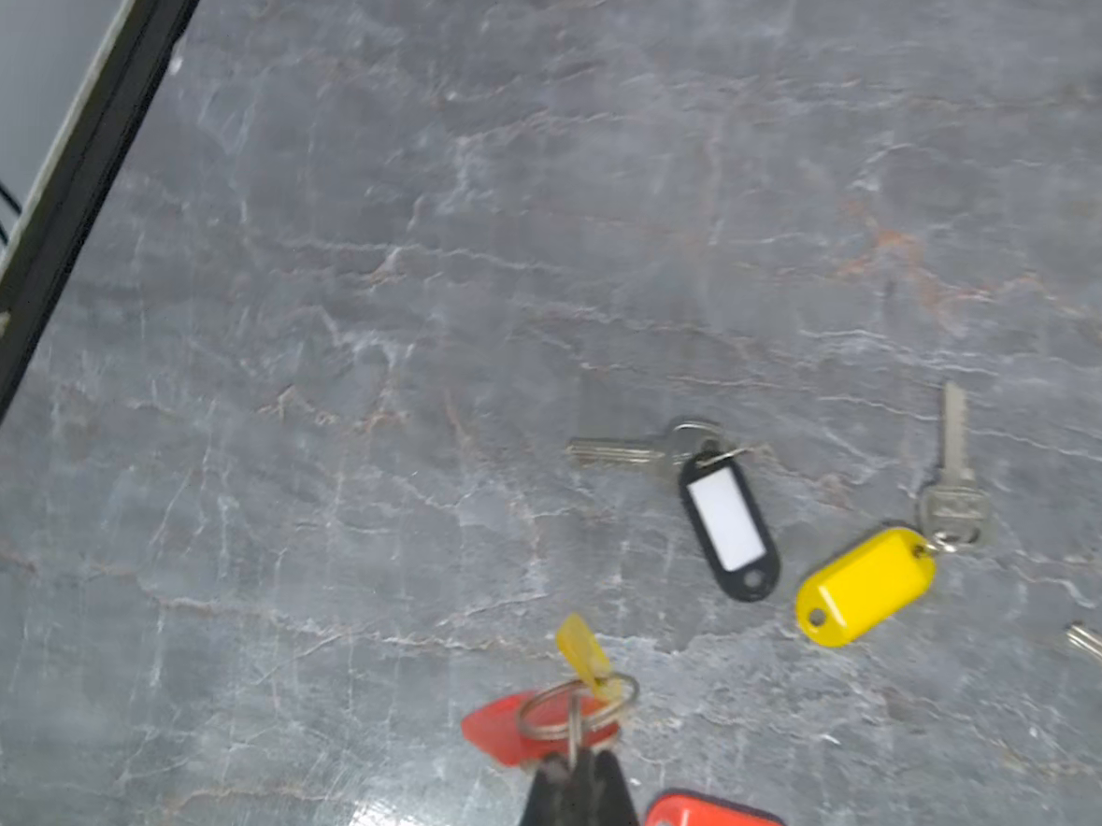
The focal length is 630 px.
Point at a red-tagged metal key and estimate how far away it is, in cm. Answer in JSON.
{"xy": [489, 727], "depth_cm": 20.1}
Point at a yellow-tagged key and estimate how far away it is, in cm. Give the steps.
Location: (881, 575)
Edge pixels: (801, 627), (928, 547)
Apparent span = √((928 − 801)² + (627 − 547)²) = 150 px
True span ≈ 4.8 cm
Distance from the camera = focal length × true span / apparent span = 630 × 4.8 / 150 = 20.2 cm
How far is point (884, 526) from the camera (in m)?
0.208
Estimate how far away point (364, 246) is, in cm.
21.8
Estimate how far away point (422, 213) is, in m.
0.220
